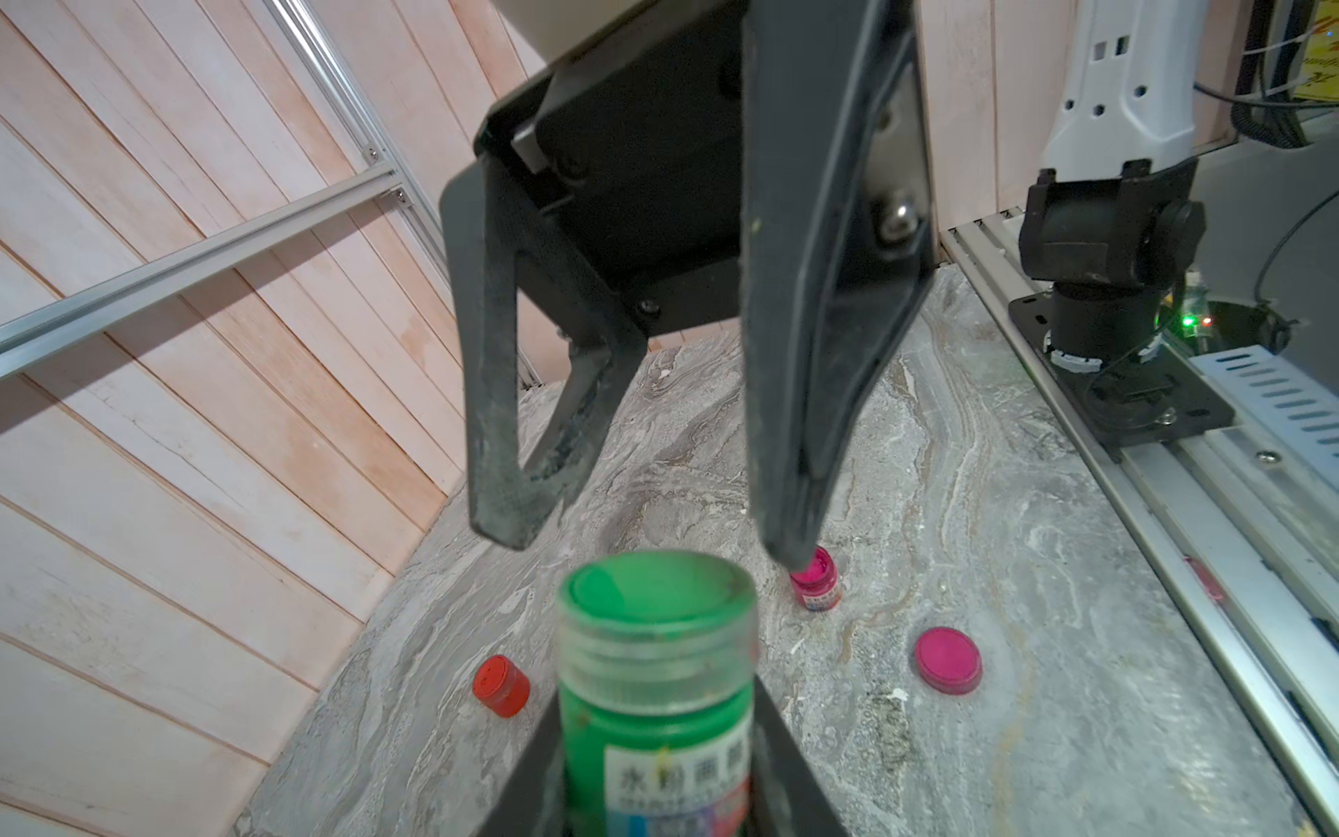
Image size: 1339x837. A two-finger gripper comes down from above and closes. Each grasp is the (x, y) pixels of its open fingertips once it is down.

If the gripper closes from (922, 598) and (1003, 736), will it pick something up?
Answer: Yes

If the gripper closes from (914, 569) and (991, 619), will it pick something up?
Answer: No

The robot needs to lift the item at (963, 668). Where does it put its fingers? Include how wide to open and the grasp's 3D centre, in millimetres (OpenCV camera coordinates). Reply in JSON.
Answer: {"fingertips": [[897, 658], [1006, 667]], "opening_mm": 55, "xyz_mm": [170, 128, 274]}

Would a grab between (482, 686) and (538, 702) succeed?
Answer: Yes

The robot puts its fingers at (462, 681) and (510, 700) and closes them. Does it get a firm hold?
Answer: No

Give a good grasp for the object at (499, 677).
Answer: [[486, 727], [532, 660]]

